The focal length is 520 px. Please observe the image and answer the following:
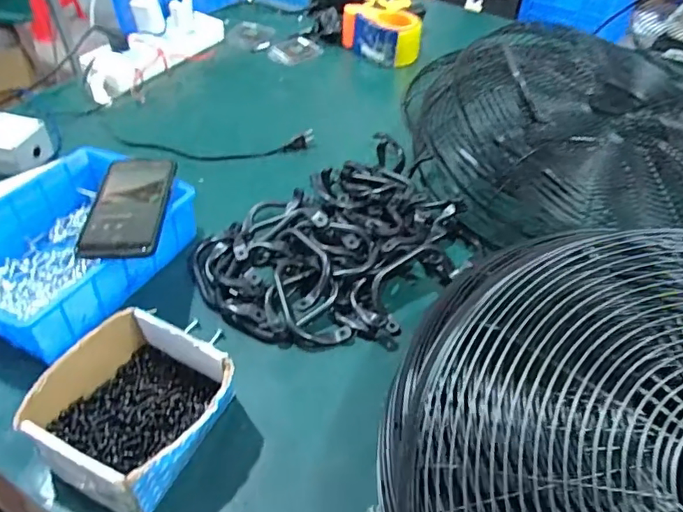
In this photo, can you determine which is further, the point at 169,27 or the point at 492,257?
the point at 169,27

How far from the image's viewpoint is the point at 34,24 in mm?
2054

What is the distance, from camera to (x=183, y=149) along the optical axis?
30.54 inches

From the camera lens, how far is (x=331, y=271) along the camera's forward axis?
1.839 feet

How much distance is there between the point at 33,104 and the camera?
824 mm

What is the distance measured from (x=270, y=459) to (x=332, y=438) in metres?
0.057

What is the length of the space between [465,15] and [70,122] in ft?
2.879

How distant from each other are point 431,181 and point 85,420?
1.690 feet

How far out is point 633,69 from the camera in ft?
2.551

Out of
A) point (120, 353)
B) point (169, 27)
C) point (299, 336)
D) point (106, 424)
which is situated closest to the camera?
point (106, 424)

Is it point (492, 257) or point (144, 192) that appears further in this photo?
point (144, 192)

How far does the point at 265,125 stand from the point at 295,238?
309 millimetres

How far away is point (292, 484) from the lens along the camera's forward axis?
43.8 cm

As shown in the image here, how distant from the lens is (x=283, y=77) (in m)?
0.934

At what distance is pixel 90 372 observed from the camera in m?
0.446

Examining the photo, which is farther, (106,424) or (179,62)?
(179,62)

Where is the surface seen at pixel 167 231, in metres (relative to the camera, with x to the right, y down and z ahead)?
(-0.195, -0.028, 0.578)

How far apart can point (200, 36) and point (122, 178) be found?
0.510 metres

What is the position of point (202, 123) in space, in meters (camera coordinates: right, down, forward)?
(-0.223, -0.213, 0.828)

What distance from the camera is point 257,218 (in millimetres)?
662

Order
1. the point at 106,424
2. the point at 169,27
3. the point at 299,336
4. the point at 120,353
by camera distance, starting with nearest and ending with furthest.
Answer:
the point at 106,424, the point at 120,353, the point at 299,336, the point at 169,27

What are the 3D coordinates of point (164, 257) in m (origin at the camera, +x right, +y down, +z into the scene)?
(-0.205, 0.002, 0.598)

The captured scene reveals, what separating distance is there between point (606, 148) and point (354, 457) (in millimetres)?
513
